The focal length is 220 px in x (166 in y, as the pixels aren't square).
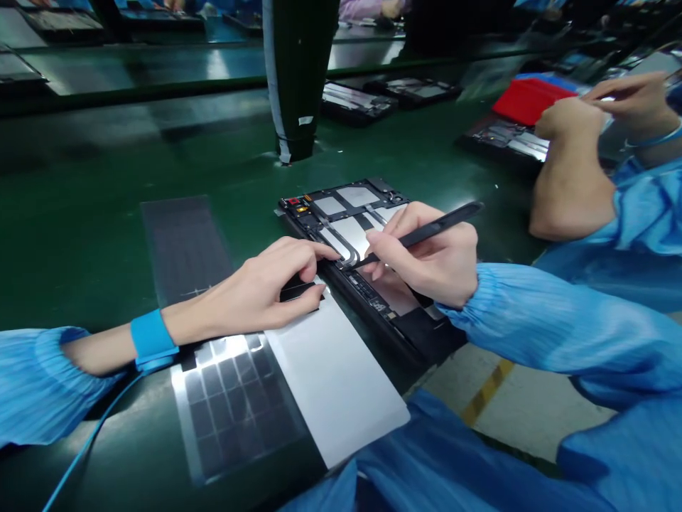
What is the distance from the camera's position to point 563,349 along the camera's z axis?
0.17 meters

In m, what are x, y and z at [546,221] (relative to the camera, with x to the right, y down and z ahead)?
(0.254, -0.058, 0.319)

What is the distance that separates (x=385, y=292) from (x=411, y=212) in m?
0.10

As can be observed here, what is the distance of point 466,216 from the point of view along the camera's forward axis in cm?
14.1

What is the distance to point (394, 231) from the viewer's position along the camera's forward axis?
0.544 feet

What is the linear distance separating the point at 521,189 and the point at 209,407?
550 mm

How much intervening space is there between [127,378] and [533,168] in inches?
25.56

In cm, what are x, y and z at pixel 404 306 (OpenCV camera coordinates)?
(5.4, 5.8, 20.3)

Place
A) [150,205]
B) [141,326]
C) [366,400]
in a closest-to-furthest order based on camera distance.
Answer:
[141,326] → [366,400] → [150,205]

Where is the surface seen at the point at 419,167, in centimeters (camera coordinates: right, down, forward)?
(12.5, -19.2, 38.6)

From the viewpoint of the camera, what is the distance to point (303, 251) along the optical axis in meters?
0.15

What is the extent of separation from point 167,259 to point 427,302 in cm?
25.4

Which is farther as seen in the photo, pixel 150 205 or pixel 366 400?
pixel 150 205

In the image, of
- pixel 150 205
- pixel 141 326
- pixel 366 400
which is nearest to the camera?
pixel 141 326

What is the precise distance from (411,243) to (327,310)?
10.5cm

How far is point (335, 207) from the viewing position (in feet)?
0.85

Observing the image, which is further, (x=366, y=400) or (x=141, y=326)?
(x=366, y=400)

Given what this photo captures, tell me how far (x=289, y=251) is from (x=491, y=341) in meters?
0.16

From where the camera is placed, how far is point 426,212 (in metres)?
0.16

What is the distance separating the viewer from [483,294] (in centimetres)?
17.2

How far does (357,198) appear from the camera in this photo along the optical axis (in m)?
0.28

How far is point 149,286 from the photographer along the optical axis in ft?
0.59
